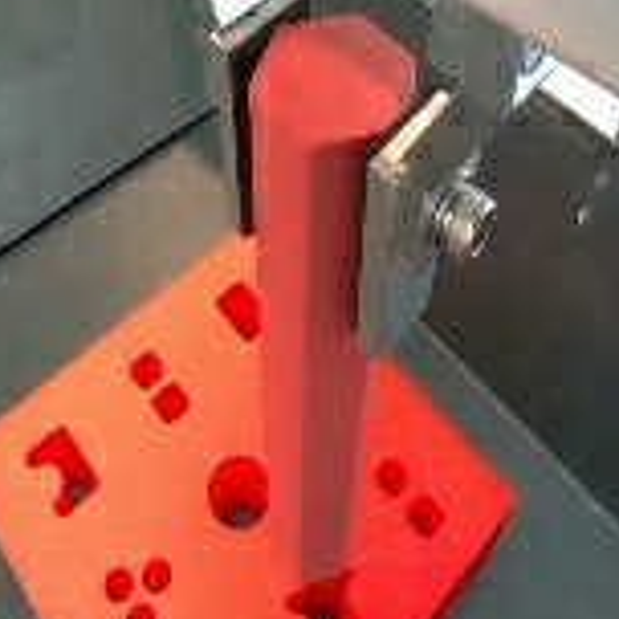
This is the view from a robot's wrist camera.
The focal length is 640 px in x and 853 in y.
1. hey which is further back, the point at (458, 584) or the point at (30, 226)
The point at (30, 226)
2. Where along the depth axis is the point at (384, 380), counting from the camera?
15.4 inches
3. Tell me the distance from the viewpoint to the point at (270, 83).
4.8 inches
